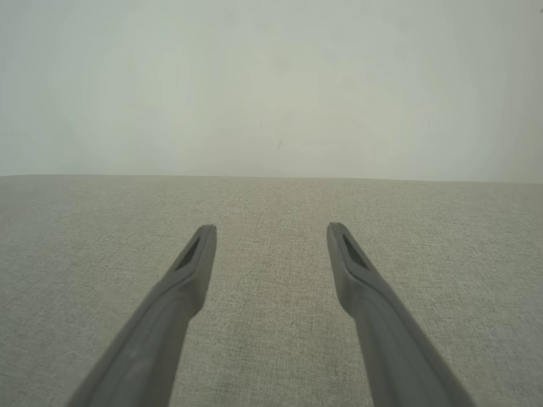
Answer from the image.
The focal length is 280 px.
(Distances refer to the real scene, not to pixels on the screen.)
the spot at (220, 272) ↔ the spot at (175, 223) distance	93 mm.
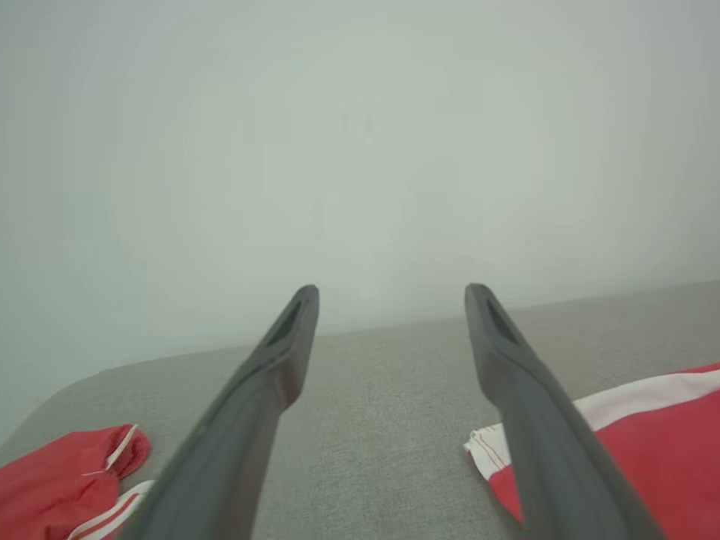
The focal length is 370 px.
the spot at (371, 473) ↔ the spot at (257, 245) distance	404 mm.
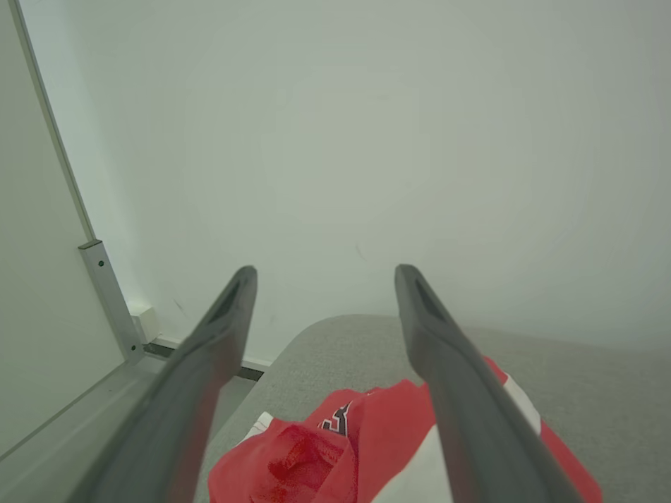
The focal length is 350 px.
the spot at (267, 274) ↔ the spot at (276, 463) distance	519 mm.
